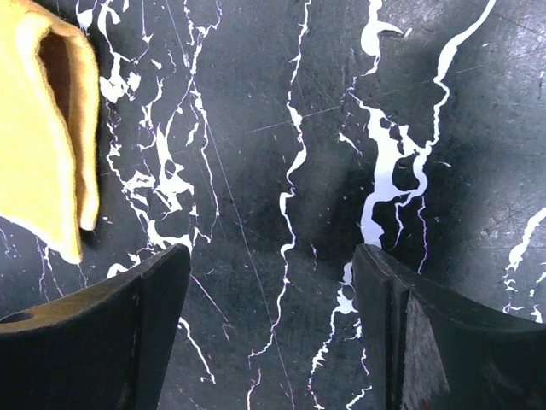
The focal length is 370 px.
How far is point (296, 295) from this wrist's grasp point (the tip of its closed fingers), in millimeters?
35

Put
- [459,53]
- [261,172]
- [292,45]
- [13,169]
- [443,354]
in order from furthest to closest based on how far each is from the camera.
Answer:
[13,169] > [261,172] > [292,45] > [459,53] > [443,354]

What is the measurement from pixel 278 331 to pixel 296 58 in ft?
0.418

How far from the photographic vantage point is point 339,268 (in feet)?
0.518

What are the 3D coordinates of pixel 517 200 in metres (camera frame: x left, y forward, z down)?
(-0.083, 0.121, -0.002)

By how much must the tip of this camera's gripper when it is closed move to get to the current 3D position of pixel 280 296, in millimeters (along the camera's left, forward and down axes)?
(-4, 27, 25)

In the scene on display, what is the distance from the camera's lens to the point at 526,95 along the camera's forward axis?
11.0 centimetres

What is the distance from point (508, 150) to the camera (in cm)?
11.7

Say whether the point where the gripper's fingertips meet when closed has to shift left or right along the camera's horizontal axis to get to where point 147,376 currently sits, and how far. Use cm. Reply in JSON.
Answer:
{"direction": "left", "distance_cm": 3.3}

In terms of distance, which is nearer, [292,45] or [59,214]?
[292,45]

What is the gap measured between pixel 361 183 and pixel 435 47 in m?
0.052

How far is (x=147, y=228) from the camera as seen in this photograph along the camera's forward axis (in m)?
0.197

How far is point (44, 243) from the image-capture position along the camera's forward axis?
0.781ft

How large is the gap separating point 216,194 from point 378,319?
94mm

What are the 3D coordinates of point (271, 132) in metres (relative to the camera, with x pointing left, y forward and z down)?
(0.000, 0.149, -0.029)

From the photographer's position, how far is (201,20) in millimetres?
145

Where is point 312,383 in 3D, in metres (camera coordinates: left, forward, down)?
(-0.021, 0.188, 0.092)

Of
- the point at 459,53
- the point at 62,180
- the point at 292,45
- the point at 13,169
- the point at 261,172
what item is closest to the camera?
the point at 459,53

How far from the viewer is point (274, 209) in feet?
0.529

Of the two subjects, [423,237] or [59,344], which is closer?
[59,344]

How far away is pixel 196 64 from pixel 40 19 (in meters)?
0.061

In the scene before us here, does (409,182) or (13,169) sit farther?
(13,169)

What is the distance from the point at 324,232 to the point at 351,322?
4.5 centimetres

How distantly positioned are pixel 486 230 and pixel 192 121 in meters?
0.125

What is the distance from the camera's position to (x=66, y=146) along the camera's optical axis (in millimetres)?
175

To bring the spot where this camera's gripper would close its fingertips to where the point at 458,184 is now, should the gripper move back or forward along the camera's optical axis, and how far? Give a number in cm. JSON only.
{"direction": "back", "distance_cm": 2.2}

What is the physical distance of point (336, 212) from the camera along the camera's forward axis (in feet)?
0.491
